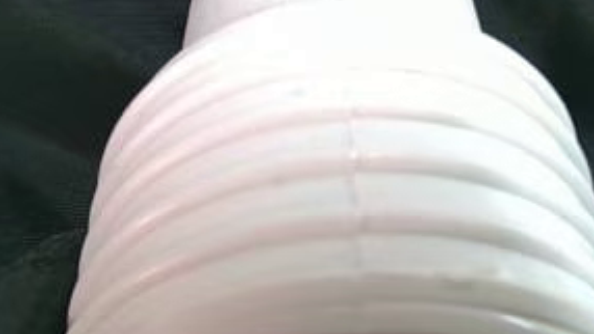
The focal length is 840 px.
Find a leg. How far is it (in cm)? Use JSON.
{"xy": [347, 102], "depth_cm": 6.3}
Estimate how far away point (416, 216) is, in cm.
5.7
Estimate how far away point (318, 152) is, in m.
0.060
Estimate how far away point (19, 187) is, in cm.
10.5
